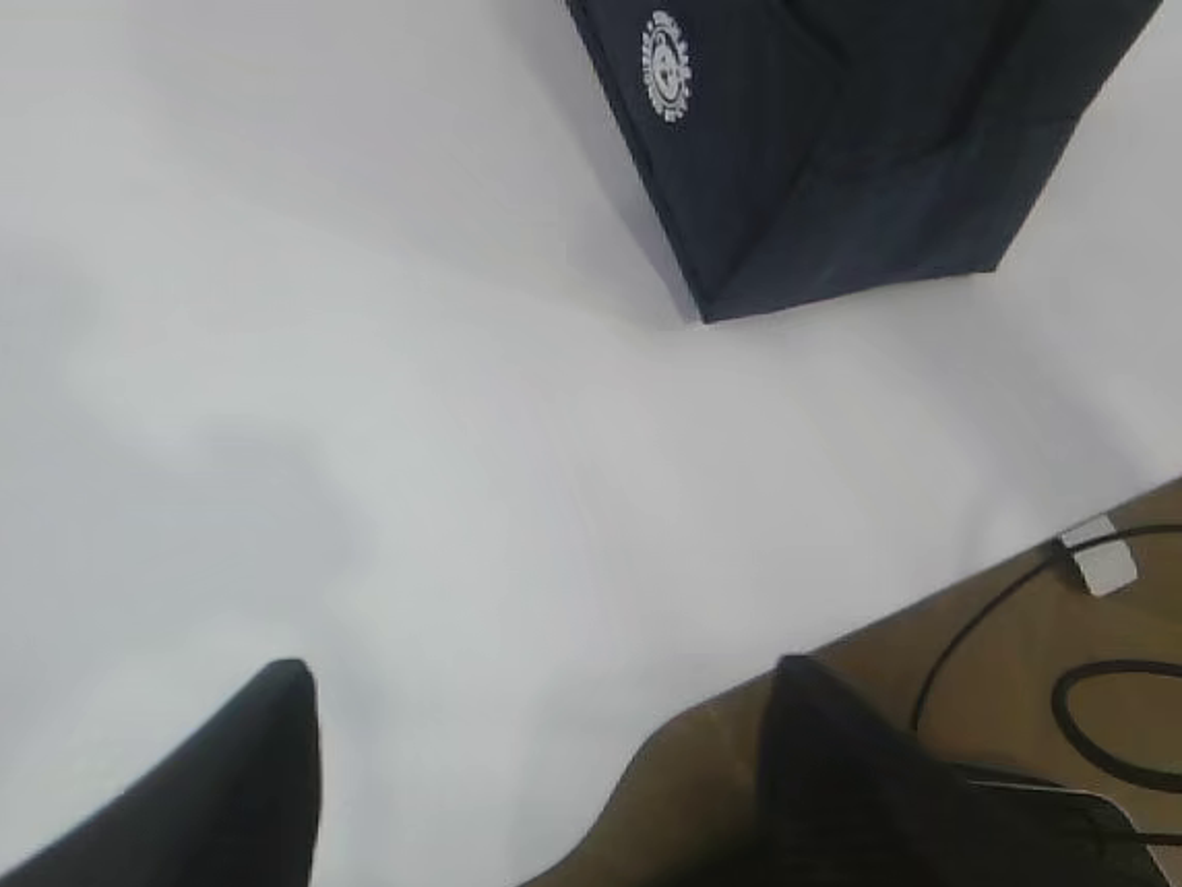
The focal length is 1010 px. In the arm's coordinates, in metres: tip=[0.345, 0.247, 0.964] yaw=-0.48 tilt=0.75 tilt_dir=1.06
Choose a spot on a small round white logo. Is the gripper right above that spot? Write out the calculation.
Small round white logo: at (666, 60)
Going straight down, the gripper lands at: (507, 820)
Offset right in the image: about 0.049 m
Offset up in the image: about 0.242 m
Image right, in the arm's axes = (cos(yaw), sin(yaw)) = (cos(-0.48), sin(-0.48)) = (0.887, -0.462)
Image up, in the arm's axes = (-sin(yaw), cos(yaw)) = (0.462, 0.887)
Move = offset right * image right + offset up * image up = 0.049 * (0.887, -0.462) + 0.242 * (0.462, 0.887) = (0.155, 0.192) m
Target = tip + move = (0.345, 0.247) + (0.155, 0.192) = (0.500, 0.439) m
Distance to move = sqrt(0.155^2 + 0.192^2) = 0.247 m
Lined up (within 0.02 m)? 0.247 >= 0.02, so no
